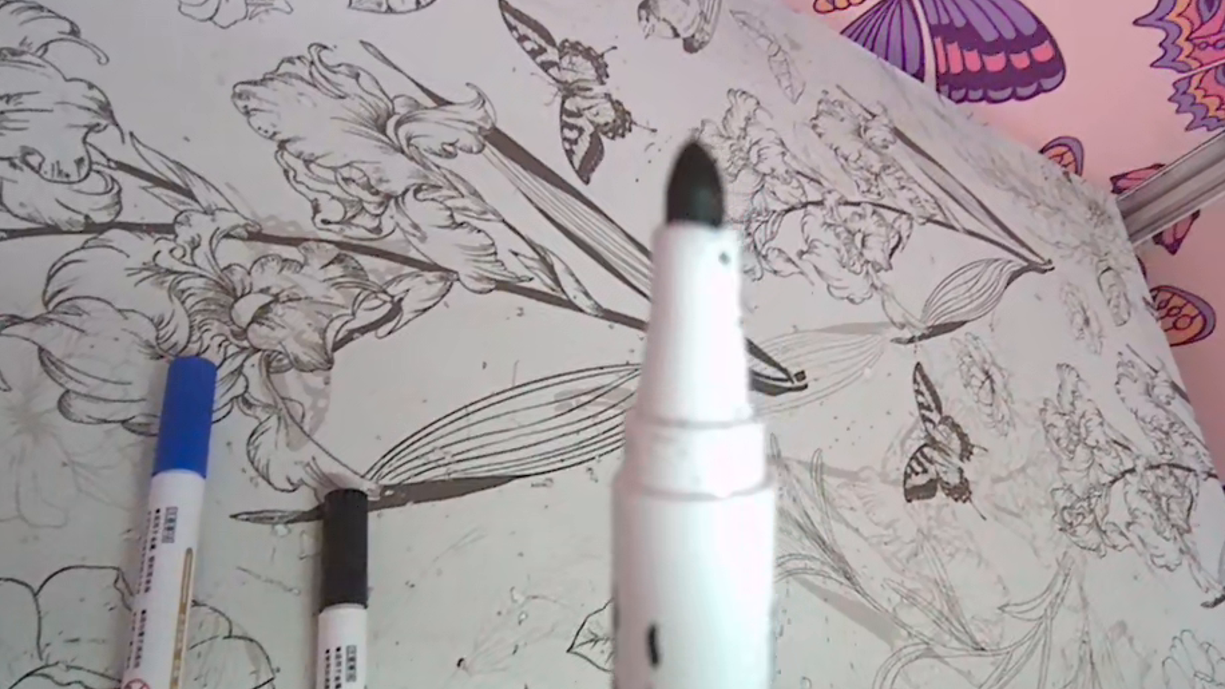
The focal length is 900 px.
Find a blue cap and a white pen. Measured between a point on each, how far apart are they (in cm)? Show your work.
Blue cap: at (182, 414), depth ≈ 26.2 cm
White pen: at (692, 539), depth ≈ 6.5 cm
Difference in the image plane ≈ 14.5 cm
Depth difference = 26.2 − 6.5 = 19.7 cm
Distance = √(difference in the image plane² + depth difference²) = √(14.5² + 19.7²) = 24.5 cm
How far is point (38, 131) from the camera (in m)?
0.282
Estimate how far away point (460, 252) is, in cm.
36.0
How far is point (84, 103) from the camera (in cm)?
29.4
